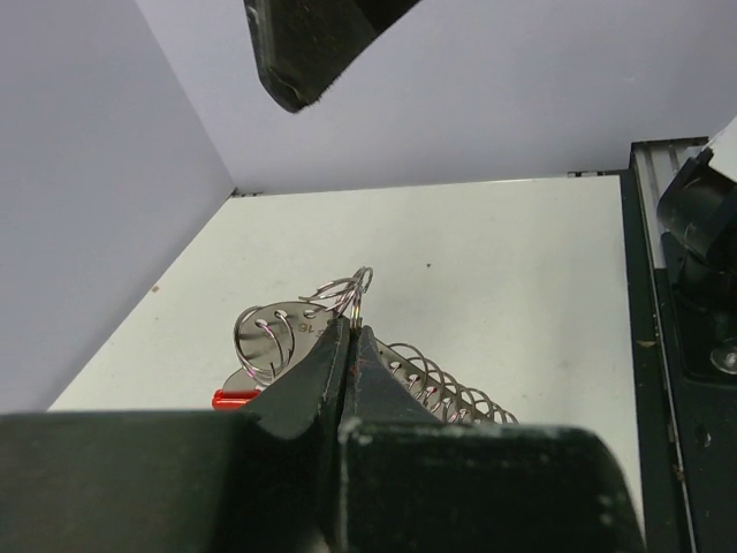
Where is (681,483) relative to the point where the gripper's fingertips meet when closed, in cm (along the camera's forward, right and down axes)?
(19.8, 24.9, 13.9)

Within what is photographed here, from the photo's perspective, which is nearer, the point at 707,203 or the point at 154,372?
the point at 707,203

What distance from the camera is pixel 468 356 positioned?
484 millimetres

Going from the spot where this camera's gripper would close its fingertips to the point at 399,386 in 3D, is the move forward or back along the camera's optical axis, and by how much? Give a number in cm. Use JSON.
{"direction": "back", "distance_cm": 5.7}

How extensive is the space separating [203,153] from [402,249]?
0.482 metres

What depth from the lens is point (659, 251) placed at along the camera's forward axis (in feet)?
1.694

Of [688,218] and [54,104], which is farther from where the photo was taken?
[54,104]

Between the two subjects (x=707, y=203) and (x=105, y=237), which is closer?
(x=707, y=203)

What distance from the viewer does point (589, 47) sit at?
0.588m

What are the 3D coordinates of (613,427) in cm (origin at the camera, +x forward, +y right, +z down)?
(38.9, 21.4, 12.7)

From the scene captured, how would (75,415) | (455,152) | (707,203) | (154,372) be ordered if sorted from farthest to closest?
(455,152), (154,372), (707,203), (75,415)

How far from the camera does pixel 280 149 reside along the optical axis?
2.829 ft

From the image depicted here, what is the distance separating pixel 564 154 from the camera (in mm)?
698

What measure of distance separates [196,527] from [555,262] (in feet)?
1.877

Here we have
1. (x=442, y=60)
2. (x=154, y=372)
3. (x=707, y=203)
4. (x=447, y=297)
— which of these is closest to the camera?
(x=707, y=203)

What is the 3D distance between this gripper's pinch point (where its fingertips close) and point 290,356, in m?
0.022

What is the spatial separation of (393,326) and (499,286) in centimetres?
13.6

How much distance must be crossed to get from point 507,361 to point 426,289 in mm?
146

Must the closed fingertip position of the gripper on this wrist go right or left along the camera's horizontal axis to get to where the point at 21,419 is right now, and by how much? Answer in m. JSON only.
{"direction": "left", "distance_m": 0.021}

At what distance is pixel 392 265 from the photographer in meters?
0.625

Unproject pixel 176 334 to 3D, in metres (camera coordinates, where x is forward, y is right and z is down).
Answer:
(0.650, -0.273, 0.076)

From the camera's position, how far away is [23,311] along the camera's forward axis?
1.938ft

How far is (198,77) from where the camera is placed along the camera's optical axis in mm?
803

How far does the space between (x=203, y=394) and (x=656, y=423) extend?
48.0 cm

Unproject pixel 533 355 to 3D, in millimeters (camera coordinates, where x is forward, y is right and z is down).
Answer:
(462, 172, 75)

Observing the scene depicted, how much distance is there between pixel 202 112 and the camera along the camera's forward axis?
0.855 metres

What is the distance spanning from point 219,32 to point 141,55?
138 millimetres
